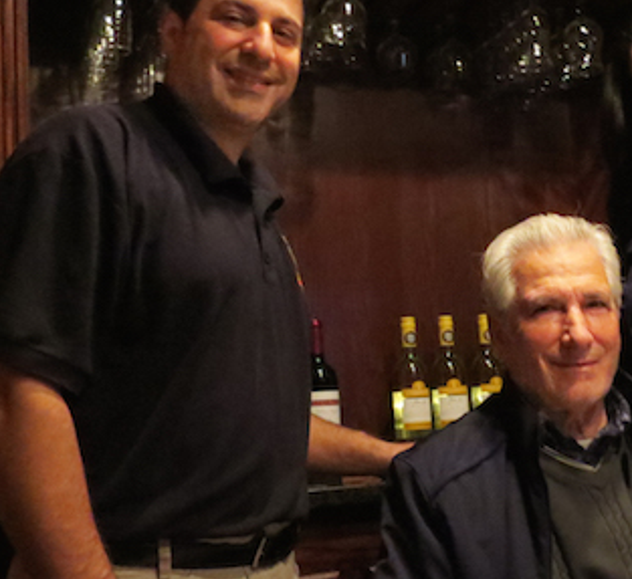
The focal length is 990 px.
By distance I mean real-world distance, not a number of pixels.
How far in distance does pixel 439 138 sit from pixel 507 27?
308mm

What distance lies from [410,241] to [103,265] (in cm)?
119

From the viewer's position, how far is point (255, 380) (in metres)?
1.08

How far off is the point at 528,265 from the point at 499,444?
0.22m

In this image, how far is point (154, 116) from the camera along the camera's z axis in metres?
1.15

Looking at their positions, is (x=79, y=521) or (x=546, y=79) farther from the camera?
(x=546, y=79)

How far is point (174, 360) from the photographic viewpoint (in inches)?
40.9

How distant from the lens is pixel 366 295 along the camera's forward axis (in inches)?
82.0

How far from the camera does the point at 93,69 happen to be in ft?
5.70

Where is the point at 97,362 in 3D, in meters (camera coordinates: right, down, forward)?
(-0.22, 0.07, 1.03)

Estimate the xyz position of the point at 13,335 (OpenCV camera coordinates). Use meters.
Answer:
(-0.27, 0.04, 0.94)

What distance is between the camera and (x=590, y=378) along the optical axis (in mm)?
1158

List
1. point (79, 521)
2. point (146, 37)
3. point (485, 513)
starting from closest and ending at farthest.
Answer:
point (79, 521), point (485, 513), point (146, 37)

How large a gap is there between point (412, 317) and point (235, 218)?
97 centimetres

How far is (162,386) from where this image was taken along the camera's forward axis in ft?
3.39

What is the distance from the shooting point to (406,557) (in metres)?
1.11

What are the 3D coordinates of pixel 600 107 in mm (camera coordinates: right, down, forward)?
(673, -431, 2272)

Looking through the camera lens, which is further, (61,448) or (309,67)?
(309,67)

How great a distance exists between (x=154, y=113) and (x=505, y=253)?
1.50 ft

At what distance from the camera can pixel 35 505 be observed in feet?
3.04

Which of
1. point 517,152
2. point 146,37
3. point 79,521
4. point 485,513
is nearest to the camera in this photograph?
point 79,521

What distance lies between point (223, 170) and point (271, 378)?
0.24m

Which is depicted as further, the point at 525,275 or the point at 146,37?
the point at 146,37
